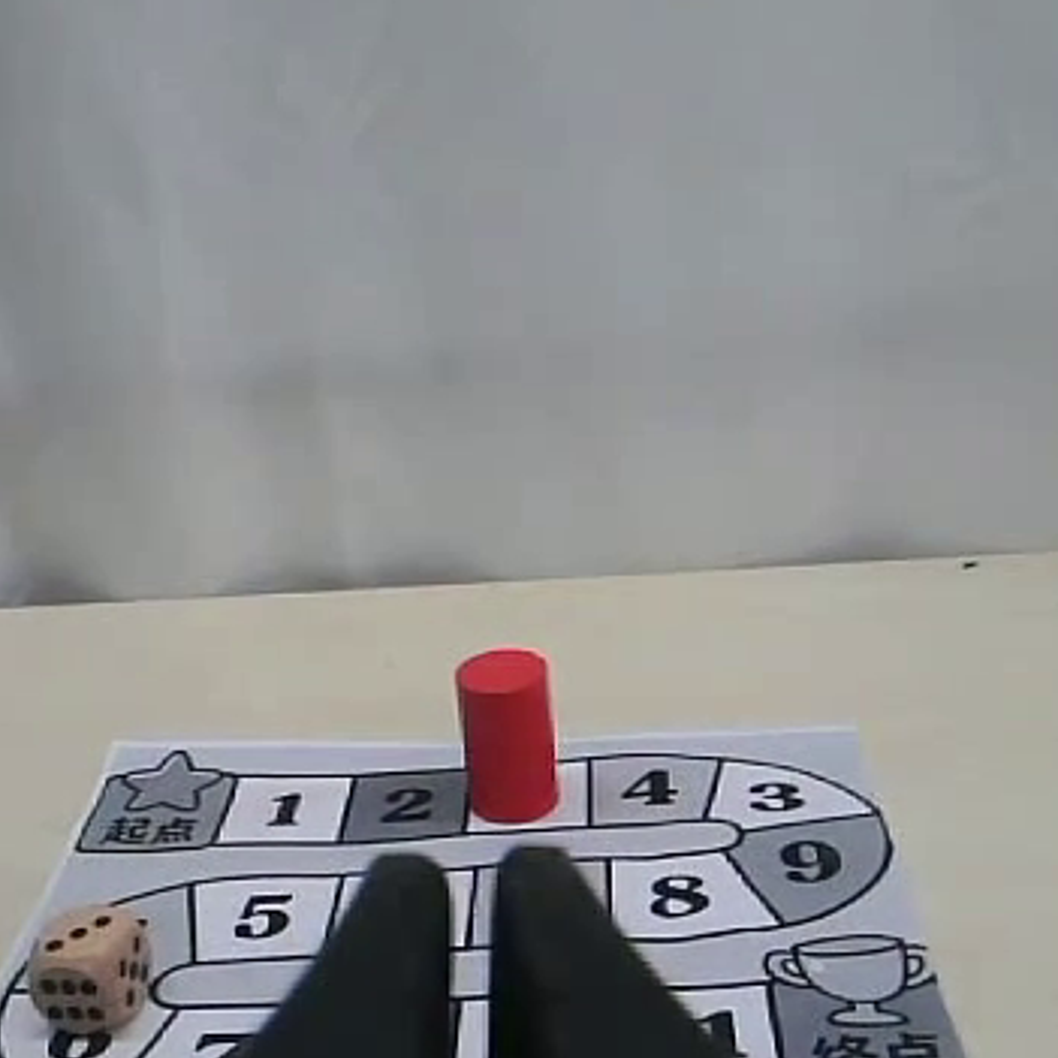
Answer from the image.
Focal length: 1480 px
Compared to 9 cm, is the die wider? no
